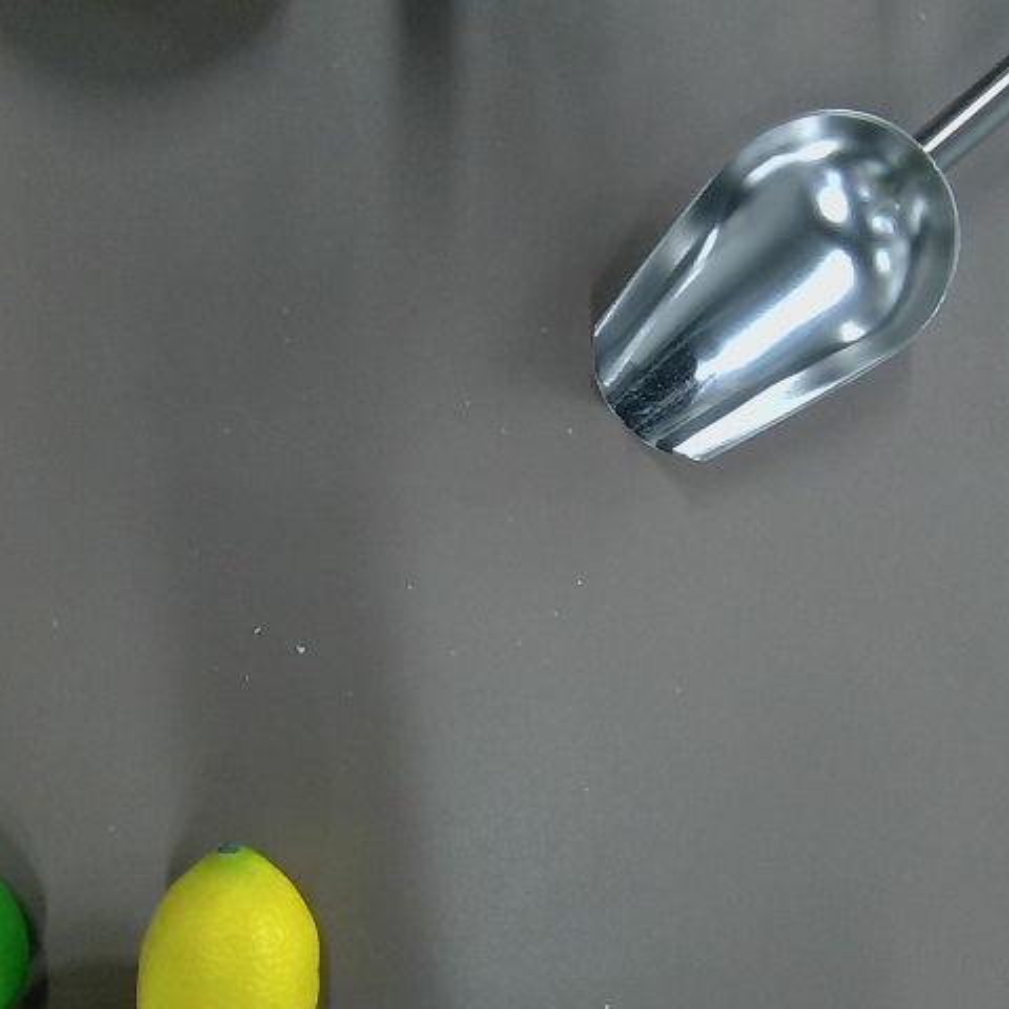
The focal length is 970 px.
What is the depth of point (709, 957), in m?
0.41
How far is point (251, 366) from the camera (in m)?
0.40
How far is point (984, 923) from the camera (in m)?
0.42
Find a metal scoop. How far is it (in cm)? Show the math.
Position in the image: (774, 284)
Edges: (789, 122), (950, 282)
Size in pixels = √((950 - 789)² + (282 - 122)²) = 227 px
True size ≈ 8.6 cm
Distance = focal length · true size / size in pixels = 970 · 8.6 / 227 = 36.7 cm
